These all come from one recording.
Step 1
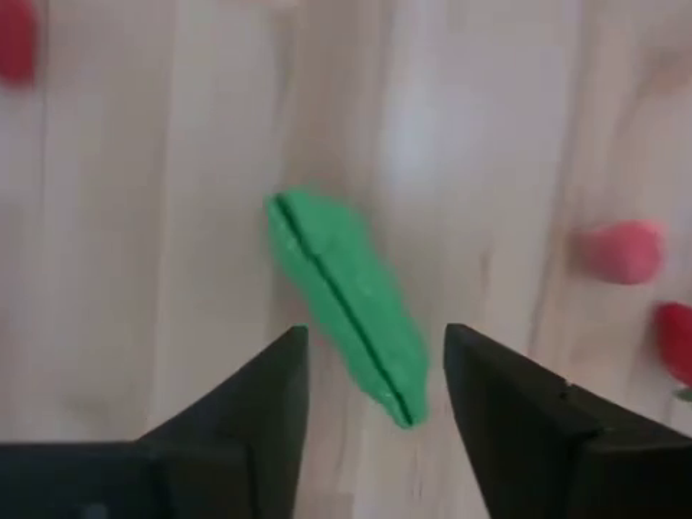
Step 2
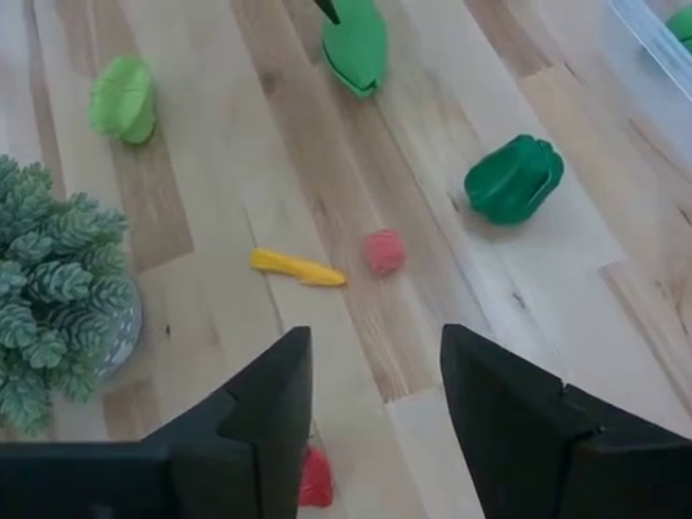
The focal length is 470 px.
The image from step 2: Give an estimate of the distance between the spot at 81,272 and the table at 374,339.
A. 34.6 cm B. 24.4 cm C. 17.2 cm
C
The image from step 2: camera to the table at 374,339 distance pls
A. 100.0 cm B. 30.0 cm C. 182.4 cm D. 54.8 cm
B
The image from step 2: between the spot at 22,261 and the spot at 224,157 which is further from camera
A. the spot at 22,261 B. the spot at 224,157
B
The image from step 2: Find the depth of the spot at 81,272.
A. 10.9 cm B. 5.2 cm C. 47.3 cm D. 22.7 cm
D
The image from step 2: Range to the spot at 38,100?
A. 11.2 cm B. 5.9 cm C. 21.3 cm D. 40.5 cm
D
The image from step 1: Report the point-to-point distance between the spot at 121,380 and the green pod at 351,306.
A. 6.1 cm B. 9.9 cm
B
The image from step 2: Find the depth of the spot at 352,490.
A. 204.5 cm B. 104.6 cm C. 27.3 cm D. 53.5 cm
C
